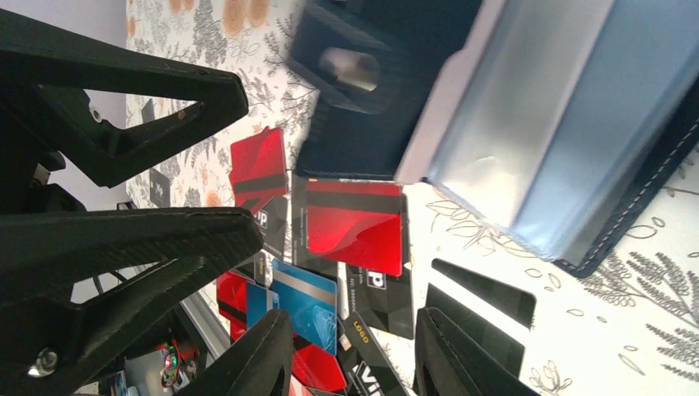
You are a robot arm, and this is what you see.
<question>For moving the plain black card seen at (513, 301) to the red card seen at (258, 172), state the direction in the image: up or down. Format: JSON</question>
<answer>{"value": "up"}</answer>
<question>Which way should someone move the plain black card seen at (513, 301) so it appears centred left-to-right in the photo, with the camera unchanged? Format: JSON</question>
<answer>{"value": "left"}</answer>
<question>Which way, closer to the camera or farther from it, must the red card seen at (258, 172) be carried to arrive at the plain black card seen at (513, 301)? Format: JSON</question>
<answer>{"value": "closer"}</answer>
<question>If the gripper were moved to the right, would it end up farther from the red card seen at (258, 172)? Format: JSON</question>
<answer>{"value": true}</answer>
